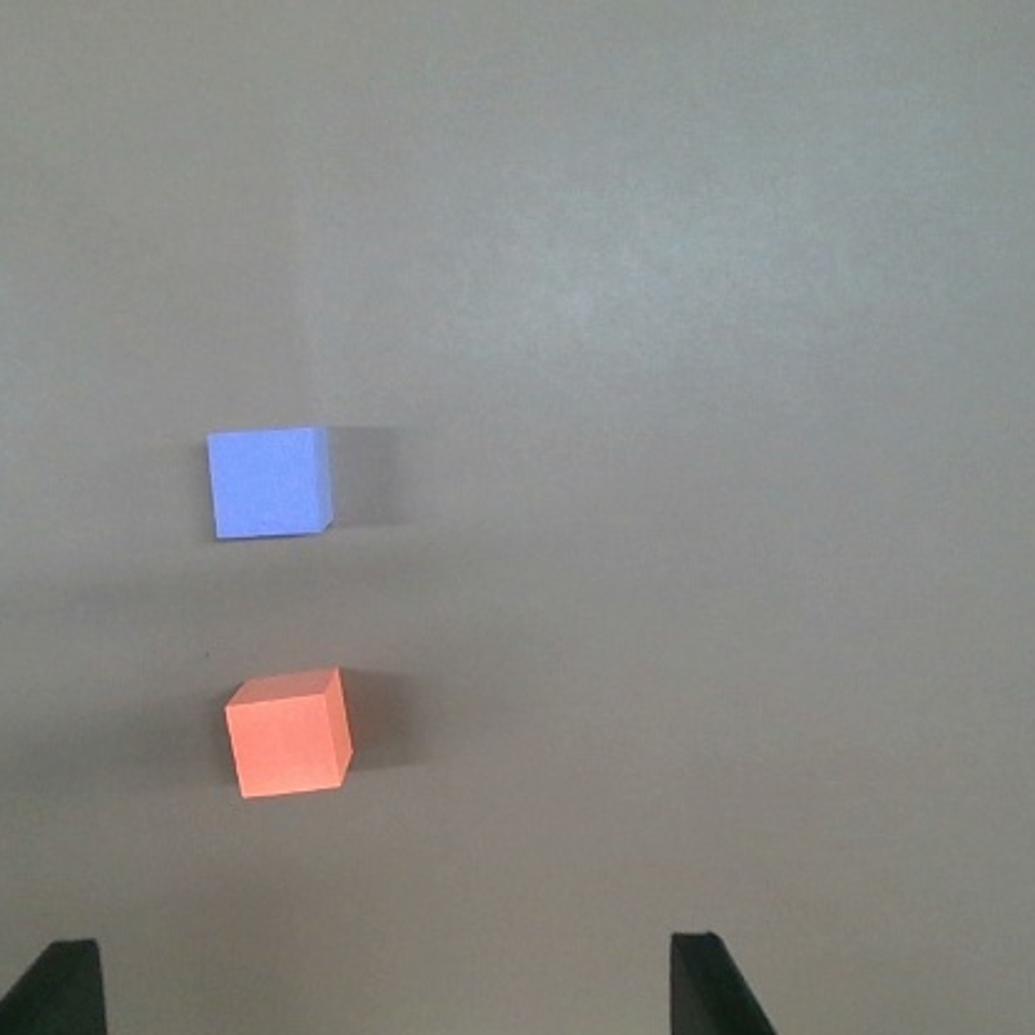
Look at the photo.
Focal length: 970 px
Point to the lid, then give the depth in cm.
I can't find the lid in this picture.

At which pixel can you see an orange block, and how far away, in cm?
(x=287, y=735), 57.9 centimetres

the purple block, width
approx. 7.0 centimetres

